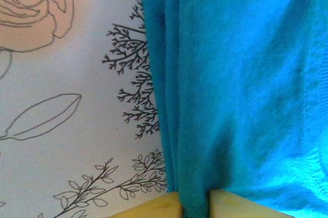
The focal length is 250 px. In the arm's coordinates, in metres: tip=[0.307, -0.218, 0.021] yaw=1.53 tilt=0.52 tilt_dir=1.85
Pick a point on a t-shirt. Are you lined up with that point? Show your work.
T-shirt: pixel (254, 87)
Spot straight below the gripper: (197, 202)
Gap right in the picture ≈ 0.025 m
Gap up in the picture ≈ 0.042 m
Picture right, in the arm's axes = (cos(yaw), sin(yaw)) = (cos(1.53), sin(1.53)) = (0.041, 0.999)
Picture up, in the arm's axes = (-sin(yaw), cos(yaw)) = (-0.999, 0.041)
Move = gap right × picture right + gap up × picture up = 0.025 × (0.041, 0.999) + 0.042 × (-0.999, 0.041) = (-0.041, 0.027) m
Goal = tip + move = (0.307, -0.218) + (-0.041, 0.027) = (0.266, -0.191) m
Distance to move = √((-0.041)² + 0.027²) = 0.049 m
Lined up (within 0.02 m)? 0.049 ≥ 0.02, so no
